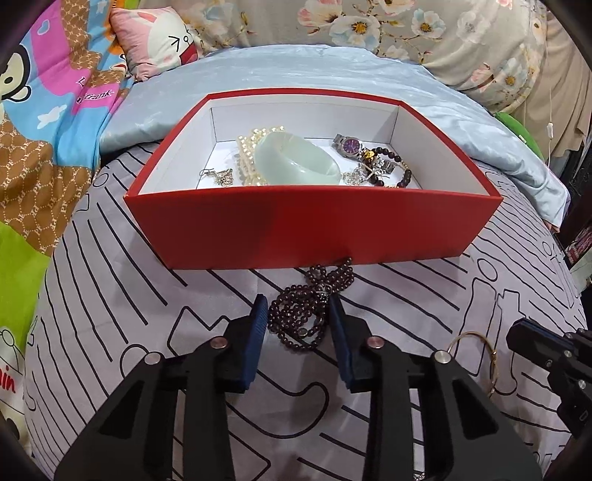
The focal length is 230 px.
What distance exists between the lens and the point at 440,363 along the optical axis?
0.060 m

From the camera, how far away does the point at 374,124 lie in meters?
0.241

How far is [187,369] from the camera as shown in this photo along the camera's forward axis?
6.6 centimetres

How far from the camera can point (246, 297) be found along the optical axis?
5.11 inches

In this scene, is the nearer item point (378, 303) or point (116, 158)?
point (378, 303)

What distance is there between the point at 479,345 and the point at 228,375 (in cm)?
15.8

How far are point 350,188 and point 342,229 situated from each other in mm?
27

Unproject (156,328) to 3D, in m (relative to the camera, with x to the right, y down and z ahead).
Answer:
(-0.083, 0.053, 0.110)

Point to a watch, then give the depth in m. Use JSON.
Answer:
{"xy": [350, 144], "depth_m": 0.226}

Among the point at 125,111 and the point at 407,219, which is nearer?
the point at 407,219

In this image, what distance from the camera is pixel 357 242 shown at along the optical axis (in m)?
0.126

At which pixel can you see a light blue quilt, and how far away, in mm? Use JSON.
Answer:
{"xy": [296, 70], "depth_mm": 406}

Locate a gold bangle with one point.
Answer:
(472, 333)

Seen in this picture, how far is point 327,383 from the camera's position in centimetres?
10.0

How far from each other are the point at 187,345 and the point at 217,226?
0.069 m

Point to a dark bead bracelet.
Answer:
(403, 173)

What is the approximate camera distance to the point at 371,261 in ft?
0.473

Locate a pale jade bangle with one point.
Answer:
(296,162)

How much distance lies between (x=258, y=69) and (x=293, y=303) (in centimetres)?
51.2

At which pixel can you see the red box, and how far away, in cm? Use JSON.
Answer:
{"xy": [315, 225], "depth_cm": 11.2}

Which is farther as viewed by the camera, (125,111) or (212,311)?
(125,111)

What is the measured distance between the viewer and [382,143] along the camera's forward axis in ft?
0.854

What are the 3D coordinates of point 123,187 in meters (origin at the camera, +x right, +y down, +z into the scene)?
(-0.191, -0.058, 0.193)
